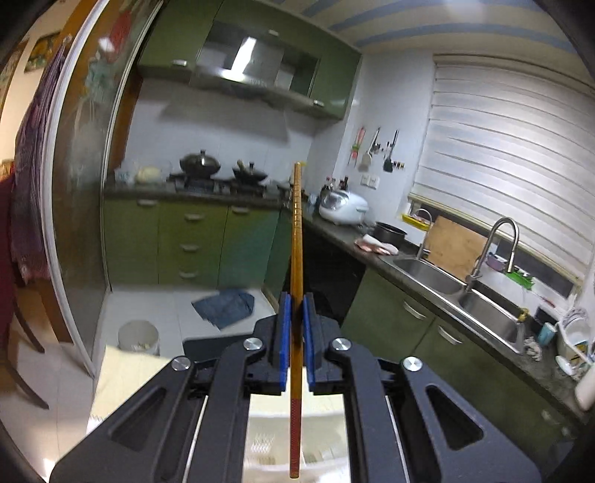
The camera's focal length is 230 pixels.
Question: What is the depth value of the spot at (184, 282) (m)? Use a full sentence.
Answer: From the viewpoint of this photo, the spot at (184, 282) is 1.57 m away.

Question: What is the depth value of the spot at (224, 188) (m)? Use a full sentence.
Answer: From the viewpoint of this photo, the spot at (224, 188) is 1.62 m away.

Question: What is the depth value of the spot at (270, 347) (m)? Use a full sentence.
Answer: From the viewpoint of this photo, the spot at (270, 347) is 0.08 m away.

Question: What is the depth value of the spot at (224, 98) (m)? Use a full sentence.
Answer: From the viewpoint of this photo, the spot at (224, 98) is 1.60 m away.

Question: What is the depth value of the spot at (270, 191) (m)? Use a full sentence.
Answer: From the viewpoint of this photo, the spot at (270, 191) is 1.97 m away.

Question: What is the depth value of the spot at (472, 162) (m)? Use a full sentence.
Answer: From the viewpoint of this photo, the spot at (472, 162) is 1.04 m away.

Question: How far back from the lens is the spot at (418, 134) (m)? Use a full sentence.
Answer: The distance between the camera and the spot at (418, 134) comes out to 1.33 m.

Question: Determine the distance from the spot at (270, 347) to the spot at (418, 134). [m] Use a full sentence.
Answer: As the crow flies, the spot at (270, 347) to the spot at (418, 134) is 1.74 m.

